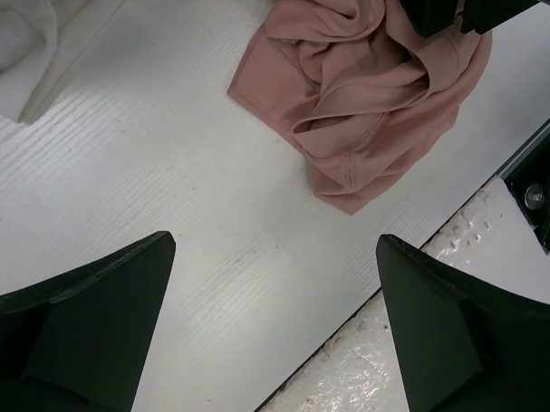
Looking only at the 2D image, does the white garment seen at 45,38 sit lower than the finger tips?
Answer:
no
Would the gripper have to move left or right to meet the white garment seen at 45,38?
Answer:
left
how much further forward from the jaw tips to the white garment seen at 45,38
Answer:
0.139 meters
